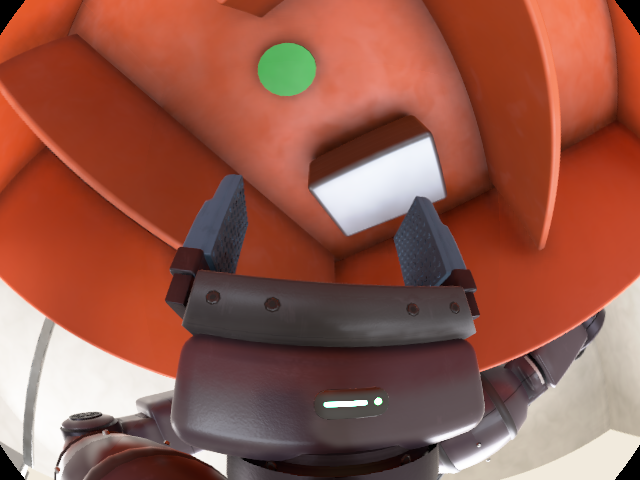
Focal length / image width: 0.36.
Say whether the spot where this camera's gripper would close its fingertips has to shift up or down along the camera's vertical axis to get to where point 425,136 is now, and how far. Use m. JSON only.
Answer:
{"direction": "up", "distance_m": 0.065}

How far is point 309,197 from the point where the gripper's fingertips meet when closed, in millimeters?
142

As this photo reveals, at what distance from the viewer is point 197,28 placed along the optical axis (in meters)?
0.116

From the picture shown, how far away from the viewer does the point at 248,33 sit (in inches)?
5.07

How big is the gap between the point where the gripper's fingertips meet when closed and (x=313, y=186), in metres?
0.074

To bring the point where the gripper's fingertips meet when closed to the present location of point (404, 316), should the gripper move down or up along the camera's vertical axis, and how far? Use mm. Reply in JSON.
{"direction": "down", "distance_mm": 41}

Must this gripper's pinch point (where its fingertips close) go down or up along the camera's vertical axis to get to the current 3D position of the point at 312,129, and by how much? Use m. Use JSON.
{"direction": "up", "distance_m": 0.089}

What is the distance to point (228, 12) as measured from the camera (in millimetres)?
111

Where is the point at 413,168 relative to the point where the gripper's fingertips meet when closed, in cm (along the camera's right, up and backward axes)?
(7.6, 4.4, -4.9)

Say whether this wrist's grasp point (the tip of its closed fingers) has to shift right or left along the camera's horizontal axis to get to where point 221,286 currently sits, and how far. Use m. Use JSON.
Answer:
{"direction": "left", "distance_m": 0.034}

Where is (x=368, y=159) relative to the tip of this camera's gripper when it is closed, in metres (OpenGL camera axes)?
(0.035, 0.048, -0.046)

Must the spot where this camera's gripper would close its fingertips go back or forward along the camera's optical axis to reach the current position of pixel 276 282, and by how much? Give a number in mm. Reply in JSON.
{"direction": "back", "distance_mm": 63}

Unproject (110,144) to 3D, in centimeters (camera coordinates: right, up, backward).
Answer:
(-16.2, 7.4, -11.3)

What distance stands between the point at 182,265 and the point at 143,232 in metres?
0.332

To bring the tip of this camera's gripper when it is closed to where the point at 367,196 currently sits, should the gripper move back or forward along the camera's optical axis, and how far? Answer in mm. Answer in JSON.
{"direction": "forward", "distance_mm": 73}

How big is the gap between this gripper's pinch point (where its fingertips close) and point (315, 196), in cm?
7.8

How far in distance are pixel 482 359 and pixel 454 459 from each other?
11.8cm

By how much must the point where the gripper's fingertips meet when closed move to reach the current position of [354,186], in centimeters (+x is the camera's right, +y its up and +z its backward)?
(2.6, 2.9, -6.5)

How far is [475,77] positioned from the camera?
12.4cm

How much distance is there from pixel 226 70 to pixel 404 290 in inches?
8.54
